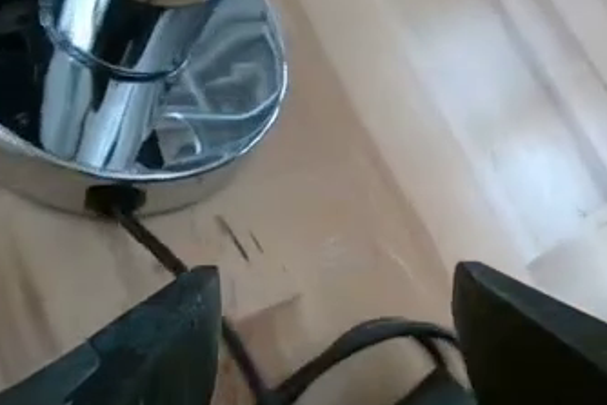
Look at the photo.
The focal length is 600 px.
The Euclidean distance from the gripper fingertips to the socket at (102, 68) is 0.081 m.
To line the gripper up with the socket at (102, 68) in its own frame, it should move 0.056 m to the left and 0.034 m up.
